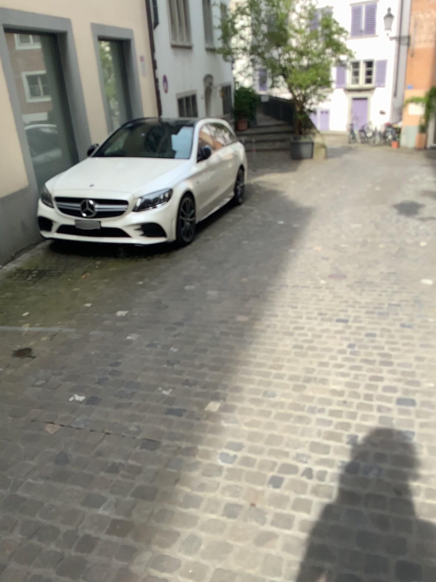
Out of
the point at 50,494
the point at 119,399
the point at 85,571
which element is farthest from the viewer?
the point at 119,399

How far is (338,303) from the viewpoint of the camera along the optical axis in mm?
4007

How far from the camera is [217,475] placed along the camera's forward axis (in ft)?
7.27

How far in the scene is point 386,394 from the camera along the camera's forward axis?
275 centimetres

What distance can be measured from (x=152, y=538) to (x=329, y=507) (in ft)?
2.31

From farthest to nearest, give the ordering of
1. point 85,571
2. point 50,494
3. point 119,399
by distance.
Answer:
point 119,399
point 50,494
point 85,571

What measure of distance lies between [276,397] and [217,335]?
0.93 metres

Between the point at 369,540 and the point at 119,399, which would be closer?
the point at 369,540

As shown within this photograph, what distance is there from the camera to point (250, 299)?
425cm

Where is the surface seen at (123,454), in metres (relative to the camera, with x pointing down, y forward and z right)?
(0.78, 2.40, -0.45)

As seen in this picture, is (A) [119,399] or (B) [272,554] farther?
(A) [119,399]

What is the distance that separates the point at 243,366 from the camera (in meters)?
3.16

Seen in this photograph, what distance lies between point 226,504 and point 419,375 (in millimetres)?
1480

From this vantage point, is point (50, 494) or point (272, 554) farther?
point (50, 494)

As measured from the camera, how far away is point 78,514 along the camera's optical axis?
2.05 metres

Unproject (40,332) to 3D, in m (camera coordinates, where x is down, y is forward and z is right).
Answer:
(0.32, 3.88, -1.37)

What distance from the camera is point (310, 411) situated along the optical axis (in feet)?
8.67

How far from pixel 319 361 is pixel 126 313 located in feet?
5.59

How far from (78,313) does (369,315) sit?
234 cm

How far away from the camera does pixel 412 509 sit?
198cm

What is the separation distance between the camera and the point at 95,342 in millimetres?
3628

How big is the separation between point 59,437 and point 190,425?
2.17 feet

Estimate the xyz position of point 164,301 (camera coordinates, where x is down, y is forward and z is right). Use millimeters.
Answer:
(92, 4315, -458)
